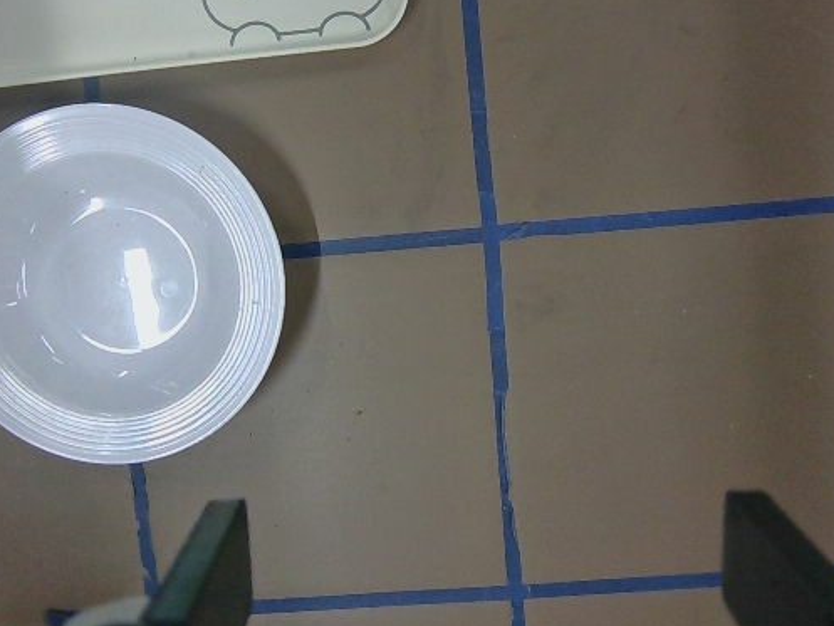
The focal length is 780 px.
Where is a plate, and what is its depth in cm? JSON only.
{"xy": [108, 274], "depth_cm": 50.3}
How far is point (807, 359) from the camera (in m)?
0.493
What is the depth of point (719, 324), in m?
0.493
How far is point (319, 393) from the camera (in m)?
0.510
